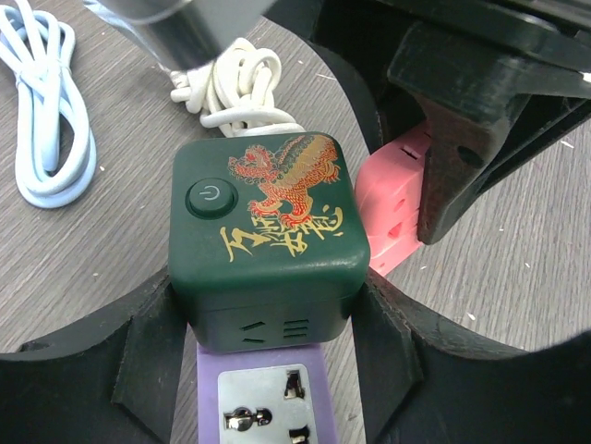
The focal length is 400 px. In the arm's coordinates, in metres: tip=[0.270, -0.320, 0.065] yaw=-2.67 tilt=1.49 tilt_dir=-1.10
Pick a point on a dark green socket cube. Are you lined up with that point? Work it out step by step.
Dark green socket cube: at (269, 259)
Where the gripper would land if lowered straight down: (269, 272)
Error right in the image ≈ -0.001 m
Error up in the image ≈ -0.017 m (measured in the arm's xy plane; from this camera angle, the point appears above the landing spot)
Image right, in the arm's axes = (cos(yaw), sin(yaw)) = (cos(-2.67), sin(-2.67)) = (-0.891, -0.454)
Image up, in the arm's axes = (-sin(yaw), cos(yaw)) = (0.454, -0.891)
Move = error right × image right + error up × image up = -0.001 × (-0.891, -0.454) + (-0.017) × (0.454, -0.891) = (-0.007, 0.016) m
Target = tip + move = (0.270, -0.320) + (-0.007, 0.016) = (0.263, -0.304) m
Length of the move = √((-0.007)² + 0.016²) = 0.017 m
Lined up (within 0.02 m)? 0.017 < 0.02, so yes
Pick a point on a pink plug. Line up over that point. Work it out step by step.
Pink plug: at (389, 182)
Where the gripper would land if lowered straight down: (269, 272)
Error right in the image ≈ 0.038 m
Error up in the image ≈ 0.015 m
Image right, in the arm's axes = (cos(yaw), sin(yaw)) = (cos(-2.67), sin(-2.67)) = (-0.891, -0.454)
Image up, in the arm's axes = (-sin(yaw), cos(yaw)) = (0.454, -0.891)
Move = error right × image right + error up × image up = 0.038 × (-0.891, -0.454) + 0.015 × (0.454, -0.891) = (-0.027, -0.031) m
Target = tip + move = (0.270, -0.320) + (-0.027, -0.031) = (0.243, -0.351) m
Length of the move = √((-0.027)² + (-0.031)²) = 0.041 m
Lined up before the move (within 0.02 m)? 0.041 ≥ 0.02, so no
